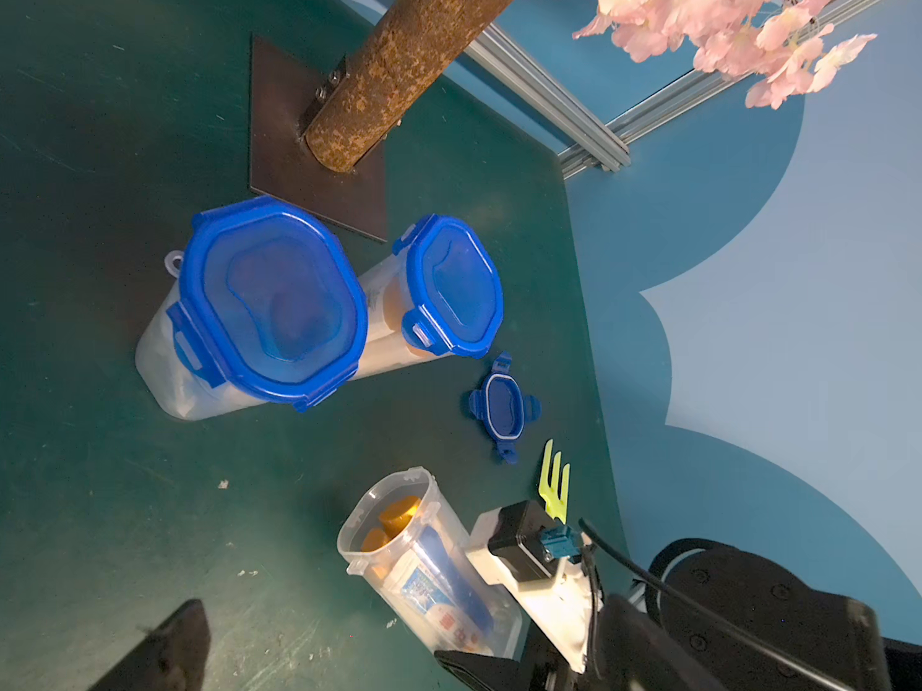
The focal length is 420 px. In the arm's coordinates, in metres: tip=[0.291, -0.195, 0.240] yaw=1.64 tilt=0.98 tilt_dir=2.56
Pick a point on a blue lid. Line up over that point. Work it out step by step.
Blue lid: at (270, 312)
Where the gripper would land: (158, 530)
Gap right in the image ≈ 0.000 m
Gap up in the image ≈ 0.093 m
Image right, in the arm's axes = (cos(yaw), sin(yaw)) = (cos(1.64), sin(1.64)) = (-0.069, 0.998)
Image up, in the arm's axes = (-sin(yaw), cos(yaw)) = (-0.998, -0.069)
Move = gap right * image right + gap up * image up = 0.000 * (-0.069, 0.998) + 0.093 * (-0.998, -0.069) = (-0.093, -0.006) m
Goal = tip + move = (0.291, -0.195) + (-0.093, -0.006) = (0.198, -0.201) m
Length of the move = sqrt((-0.093)^2 + (-0.006)^2) = 0.093 m
Already lined up (within 0.02 m)? 0.093 >= 0.02, so no
